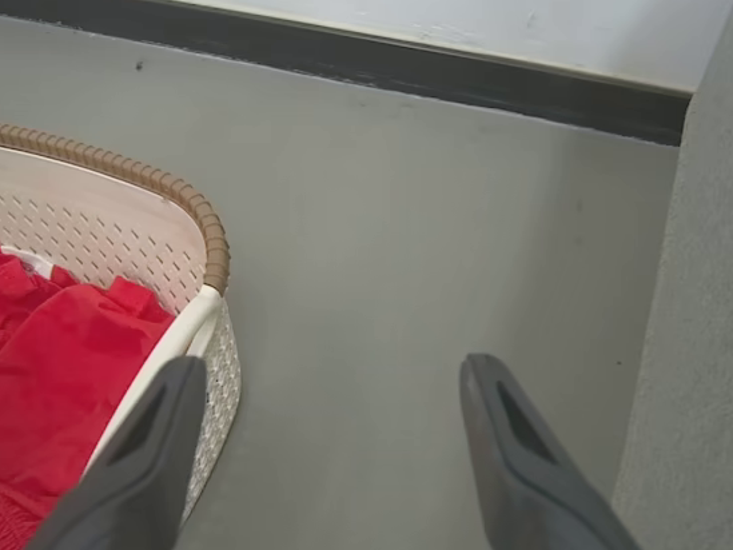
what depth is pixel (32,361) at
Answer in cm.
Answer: 41.8
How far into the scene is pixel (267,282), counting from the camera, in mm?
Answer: 484
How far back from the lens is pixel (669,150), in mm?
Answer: 521
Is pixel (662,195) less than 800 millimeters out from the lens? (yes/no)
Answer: Yes
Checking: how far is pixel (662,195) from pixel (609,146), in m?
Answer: 0.061
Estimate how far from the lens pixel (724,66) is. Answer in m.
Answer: 0.335
